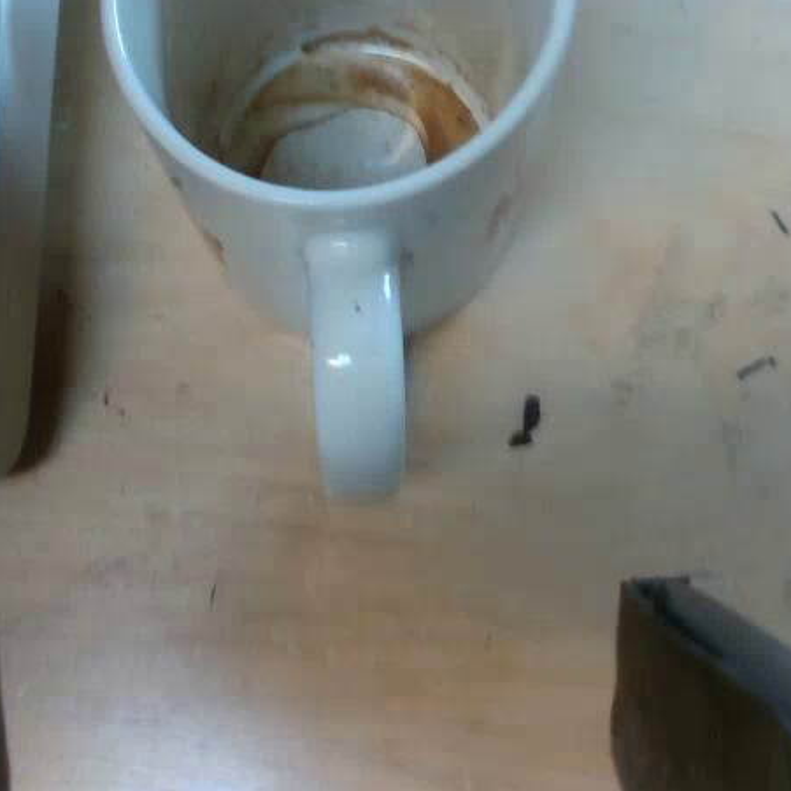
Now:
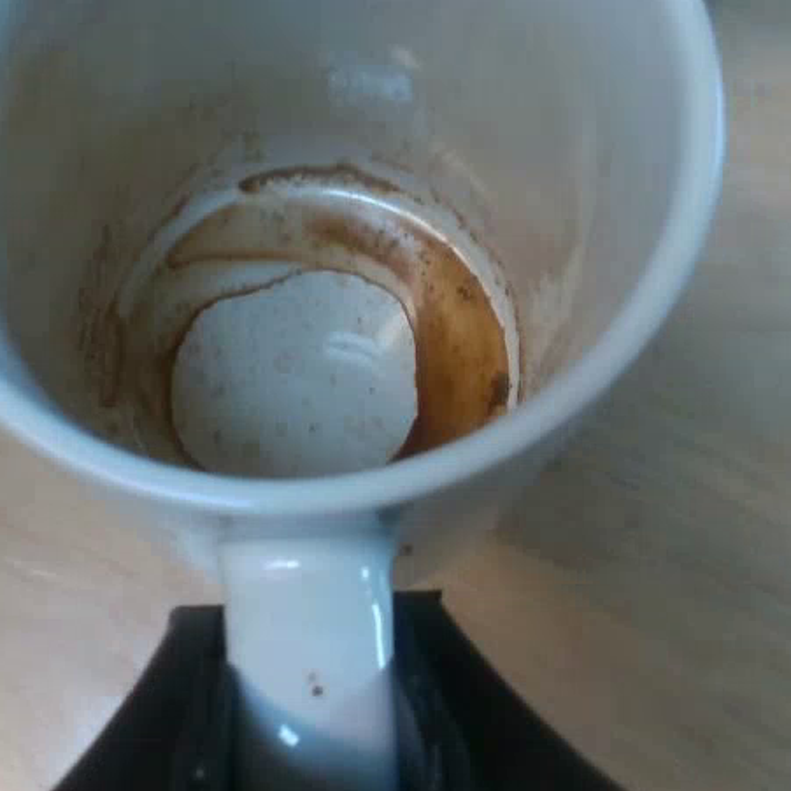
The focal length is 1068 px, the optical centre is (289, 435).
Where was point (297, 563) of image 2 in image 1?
moved
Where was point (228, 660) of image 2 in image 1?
moved
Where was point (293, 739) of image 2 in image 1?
moved
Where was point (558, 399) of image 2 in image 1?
moved
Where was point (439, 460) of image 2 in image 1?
moved
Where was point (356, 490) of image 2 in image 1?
moved
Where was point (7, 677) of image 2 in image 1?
out of view
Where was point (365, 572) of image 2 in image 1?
moved
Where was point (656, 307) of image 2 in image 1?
moved
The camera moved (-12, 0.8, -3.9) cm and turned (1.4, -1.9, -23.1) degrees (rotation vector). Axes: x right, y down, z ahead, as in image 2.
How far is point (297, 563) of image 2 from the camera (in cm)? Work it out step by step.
In image 1: it moved, so can't triangulate
Estimated depth ≈ 9.8 cm
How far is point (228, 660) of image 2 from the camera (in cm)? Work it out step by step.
In image 1: it moved, so can't triangulate
Estimated depth ≈ 9.7 cm
